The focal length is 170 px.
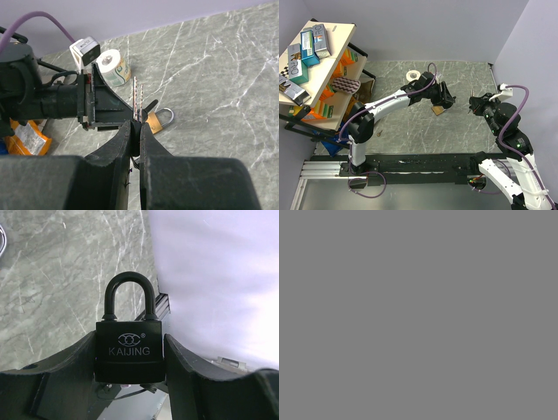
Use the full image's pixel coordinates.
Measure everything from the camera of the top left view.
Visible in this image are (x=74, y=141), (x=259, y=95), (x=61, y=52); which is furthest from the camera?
(x=61, y=52)

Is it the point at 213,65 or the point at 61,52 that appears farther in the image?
the point at 61,52

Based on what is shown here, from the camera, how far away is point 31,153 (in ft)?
1.88

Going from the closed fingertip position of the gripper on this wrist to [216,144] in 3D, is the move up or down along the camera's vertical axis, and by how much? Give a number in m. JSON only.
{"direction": "down", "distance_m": 0.084}

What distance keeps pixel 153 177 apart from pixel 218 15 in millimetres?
747

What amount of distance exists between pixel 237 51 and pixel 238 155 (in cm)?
32.3

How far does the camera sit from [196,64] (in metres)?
0.57

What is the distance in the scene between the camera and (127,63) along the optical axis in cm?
63.2

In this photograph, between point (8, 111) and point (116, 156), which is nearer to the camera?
point (116, 156)

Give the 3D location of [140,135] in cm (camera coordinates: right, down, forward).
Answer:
(-0.1, 2.1, 11.9)

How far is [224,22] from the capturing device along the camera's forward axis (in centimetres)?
60.6

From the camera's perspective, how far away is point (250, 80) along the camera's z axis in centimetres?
47.7

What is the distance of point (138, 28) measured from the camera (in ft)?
2.45

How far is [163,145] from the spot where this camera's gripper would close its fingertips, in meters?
0.35

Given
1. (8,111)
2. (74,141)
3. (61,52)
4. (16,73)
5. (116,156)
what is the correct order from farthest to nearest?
(61,52)
(74,141)
(8,111)
(16,73)
(116,156)

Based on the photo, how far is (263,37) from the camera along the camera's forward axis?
52.5cm

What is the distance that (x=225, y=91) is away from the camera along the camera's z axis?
0.49 meters

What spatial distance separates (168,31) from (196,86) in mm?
287

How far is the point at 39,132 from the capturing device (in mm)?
592

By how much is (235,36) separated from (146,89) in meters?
0.34

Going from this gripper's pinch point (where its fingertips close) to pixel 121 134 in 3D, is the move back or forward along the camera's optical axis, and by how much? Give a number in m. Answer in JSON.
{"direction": "back", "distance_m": 0.038}

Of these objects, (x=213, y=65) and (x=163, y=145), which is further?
(x=213, y=65)

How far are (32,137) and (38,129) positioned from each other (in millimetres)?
36

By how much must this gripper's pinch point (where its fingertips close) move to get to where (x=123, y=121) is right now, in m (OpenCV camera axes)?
(-0.024, 0.010, 0.124)

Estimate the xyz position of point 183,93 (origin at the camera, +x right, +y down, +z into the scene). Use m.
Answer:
(0.126, -0.032, 0.536)

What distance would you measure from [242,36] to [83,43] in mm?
512

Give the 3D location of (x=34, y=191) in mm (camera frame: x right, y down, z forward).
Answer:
(-19, 15, 30)
